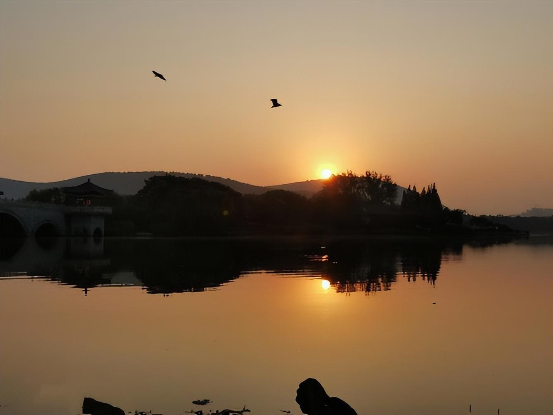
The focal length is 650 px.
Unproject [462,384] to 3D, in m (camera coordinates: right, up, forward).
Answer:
(3.57, -3.38, 12.45)

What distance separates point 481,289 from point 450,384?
54.3 feet

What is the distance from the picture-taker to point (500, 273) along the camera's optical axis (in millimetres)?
36066

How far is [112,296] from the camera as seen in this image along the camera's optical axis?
25.2 m

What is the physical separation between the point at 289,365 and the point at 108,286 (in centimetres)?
1674

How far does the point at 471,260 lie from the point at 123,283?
91.8 ft

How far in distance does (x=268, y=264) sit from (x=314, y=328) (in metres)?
23.4

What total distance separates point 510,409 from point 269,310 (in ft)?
37.6

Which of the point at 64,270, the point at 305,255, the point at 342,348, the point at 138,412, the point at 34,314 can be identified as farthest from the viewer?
the point at 305,255

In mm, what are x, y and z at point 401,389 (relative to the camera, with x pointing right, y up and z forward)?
(2335, -3390, 12118)

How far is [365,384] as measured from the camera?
12.4 metres

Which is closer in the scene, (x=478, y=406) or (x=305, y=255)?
(x=478, y=406)

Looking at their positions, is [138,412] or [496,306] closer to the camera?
[138,412]

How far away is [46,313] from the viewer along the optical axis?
20966 mm

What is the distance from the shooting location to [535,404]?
11.4 meters

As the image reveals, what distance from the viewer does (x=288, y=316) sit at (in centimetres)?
2037

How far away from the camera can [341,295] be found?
25.4m

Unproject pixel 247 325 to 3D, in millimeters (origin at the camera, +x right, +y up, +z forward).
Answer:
(-841, -3382, 18562)

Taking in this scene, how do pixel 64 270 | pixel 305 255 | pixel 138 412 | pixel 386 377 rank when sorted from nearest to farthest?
pixel 138 412 < pixel 386 377 < pixel 64 270 < pixel 305 255

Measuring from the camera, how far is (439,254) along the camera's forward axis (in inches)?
2204

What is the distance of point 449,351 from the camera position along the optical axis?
49.5 feet

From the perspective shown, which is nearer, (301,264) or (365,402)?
(365,402)

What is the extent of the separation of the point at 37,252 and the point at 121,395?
140 feet
